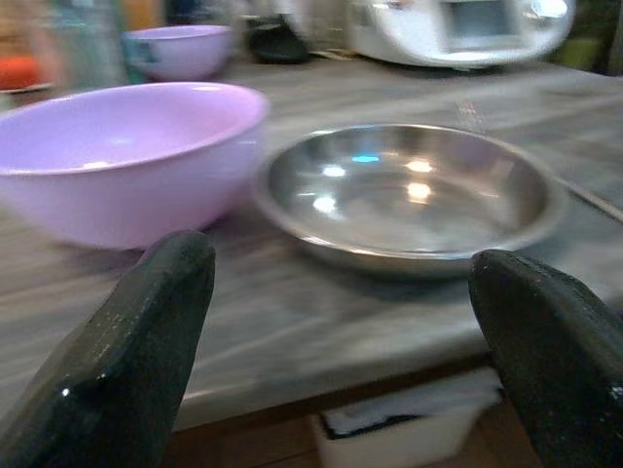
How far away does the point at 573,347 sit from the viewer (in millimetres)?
64

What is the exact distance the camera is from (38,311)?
177 mm

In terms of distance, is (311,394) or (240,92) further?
(240,92)

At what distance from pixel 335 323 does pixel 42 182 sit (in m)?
0.125

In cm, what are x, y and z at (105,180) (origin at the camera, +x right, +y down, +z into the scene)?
(-7.8, -1.9, 14.8)

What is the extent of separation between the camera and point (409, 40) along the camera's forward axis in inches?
19.66

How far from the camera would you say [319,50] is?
677mm

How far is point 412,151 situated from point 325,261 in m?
0.116

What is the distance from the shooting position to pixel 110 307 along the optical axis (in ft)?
0.214

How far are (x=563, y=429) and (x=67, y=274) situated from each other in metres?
0.212

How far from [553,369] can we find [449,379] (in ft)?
0.325

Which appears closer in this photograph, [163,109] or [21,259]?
[21,259]

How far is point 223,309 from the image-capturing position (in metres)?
0.173

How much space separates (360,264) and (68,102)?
0.198m

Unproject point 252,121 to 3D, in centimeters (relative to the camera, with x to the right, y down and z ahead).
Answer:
(-2.8, -5.1, 18.5)

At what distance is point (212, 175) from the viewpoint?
6.68 inches

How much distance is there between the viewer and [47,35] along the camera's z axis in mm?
342

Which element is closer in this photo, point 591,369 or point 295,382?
point 591,369

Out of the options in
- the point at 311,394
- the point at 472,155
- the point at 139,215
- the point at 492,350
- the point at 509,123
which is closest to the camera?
the point at 492,350

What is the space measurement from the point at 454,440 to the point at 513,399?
2.820 ft

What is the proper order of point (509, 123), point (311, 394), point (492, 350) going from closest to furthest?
point (492, 350)
point (311, 394)
point (509, 123)

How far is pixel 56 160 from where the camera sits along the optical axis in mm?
216

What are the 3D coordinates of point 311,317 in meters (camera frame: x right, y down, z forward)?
(-0.001, 0.036, 0.168)
